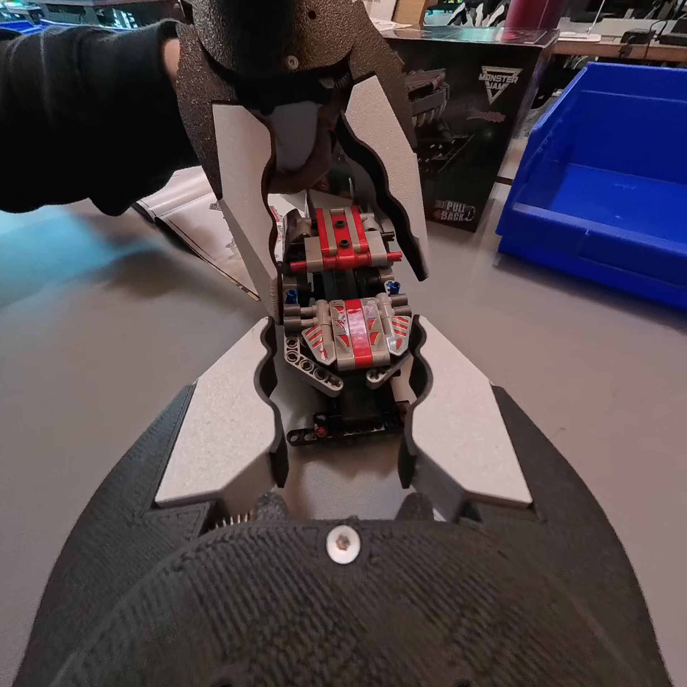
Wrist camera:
What distance is the point at <634, 144> from the camera at? The depth is 363 millimetres.
Of the point at <606, 396> and the point at <651, 309>, which one is farther from the camera? Probably the point at <651, 309>.
In this picture, how far from the camera is the point at <441, 529>? It's about 52 millimetres away.
Given 500 millimetres, is the point at <195, 373> nearer the camera than that? Write 1 for yes and 0 for no. 1
does the point at <437, 1> sit closer to the lens than the point at <670, 152> does
Write 1 for yes and 0 for no. 0
How far are the point at <651, 309> and the point at <606, 396> from each other? About 112 millimetres, straight-line.
Length of the straight line joining the point at <670, 152> and the point at <437, 1>? Just about 3149 millimetres.
